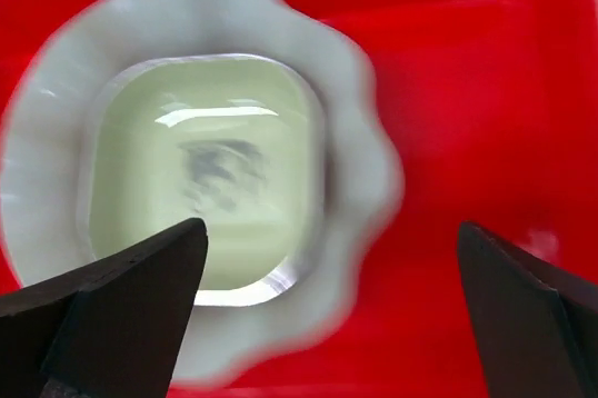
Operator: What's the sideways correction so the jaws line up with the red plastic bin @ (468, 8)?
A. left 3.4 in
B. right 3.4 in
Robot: B. right 3.4 in
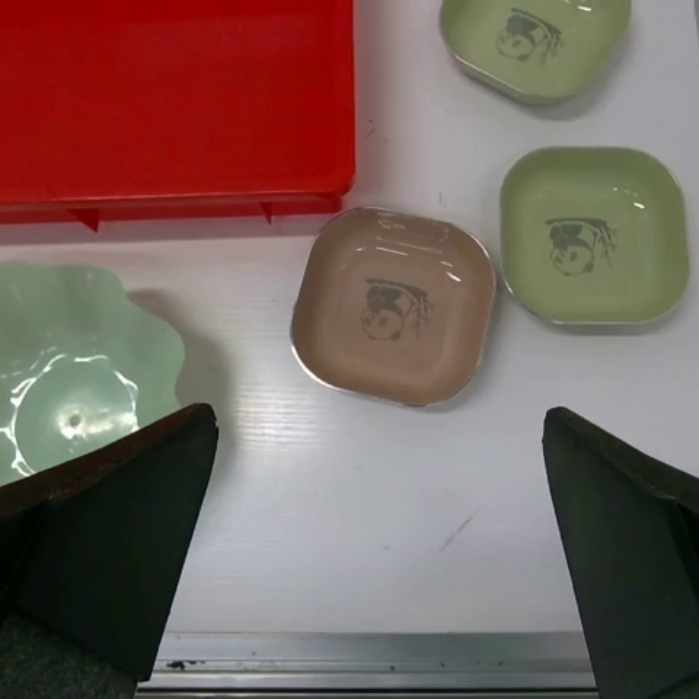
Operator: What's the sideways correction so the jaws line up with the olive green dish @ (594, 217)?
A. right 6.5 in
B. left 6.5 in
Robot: A. right 6.5 in
